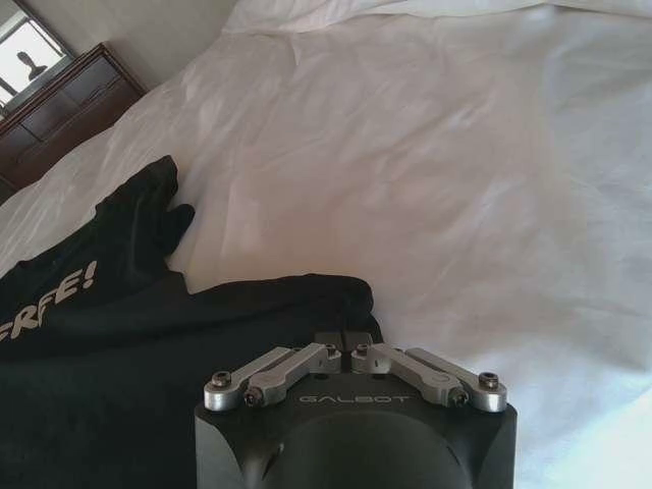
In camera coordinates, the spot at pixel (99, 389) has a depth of 12.4 in.
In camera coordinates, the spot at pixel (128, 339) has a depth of 13.2 in.
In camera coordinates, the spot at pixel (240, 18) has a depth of 51.1 in.
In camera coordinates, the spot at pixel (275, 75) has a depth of 25.8 in.
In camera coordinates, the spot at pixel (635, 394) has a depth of 6.6 in.
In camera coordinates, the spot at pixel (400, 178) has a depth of 12.6 in.
